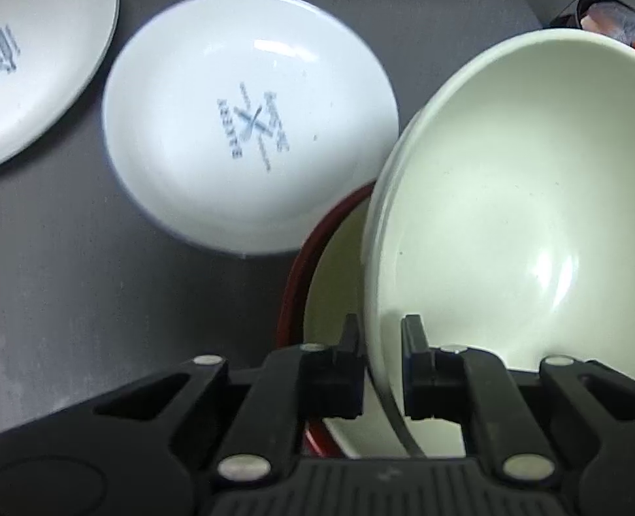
Input: what depth is the red-rimmed bowl at
Measure in cm. If it isn't there, say 'not visible'.
Output: 19.6 centimetres
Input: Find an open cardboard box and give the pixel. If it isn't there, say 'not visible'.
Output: not visible
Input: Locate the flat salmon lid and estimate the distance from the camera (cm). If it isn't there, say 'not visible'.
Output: not visible
Input: Of pixel (164,303) and the pale green bowl at pixel (550,226), which sits deeper in the scene? If it isn't there, say 'not visible'.
Output: pixel (164,303)
